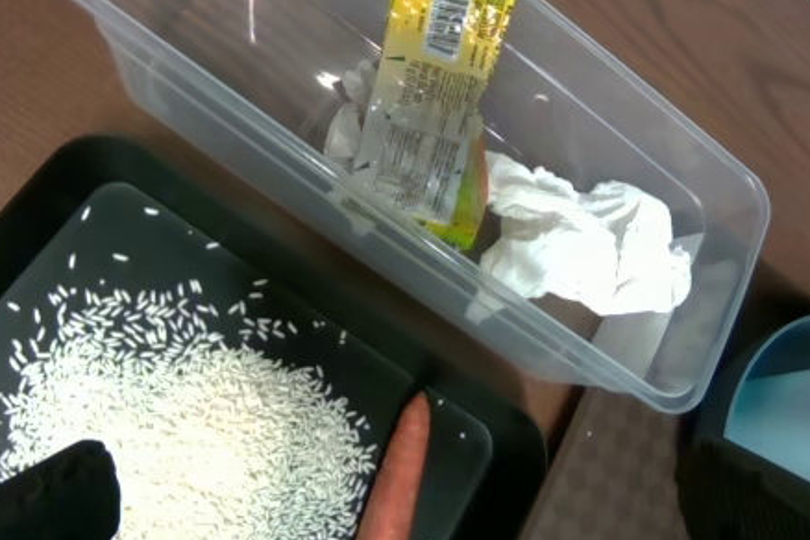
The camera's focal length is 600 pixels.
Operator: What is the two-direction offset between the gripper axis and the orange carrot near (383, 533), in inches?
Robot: You'd move 0.2in left and 6.6in down.
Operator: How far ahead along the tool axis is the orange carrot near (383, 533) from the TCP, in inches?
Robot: Still 4.9in.
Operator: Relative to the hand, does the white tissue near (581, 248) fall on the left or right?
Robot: Right, no doubt.
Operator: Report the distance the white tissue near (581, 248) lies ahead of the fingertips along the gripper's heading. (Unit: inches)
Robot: 8.1in or so.
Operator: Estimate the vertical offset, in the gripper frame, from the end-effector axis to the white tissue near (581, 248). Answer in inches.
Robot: It's 2.3in down in the gripper's frame.
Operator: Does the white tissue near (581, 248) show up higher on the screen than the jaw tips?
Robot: Yes.
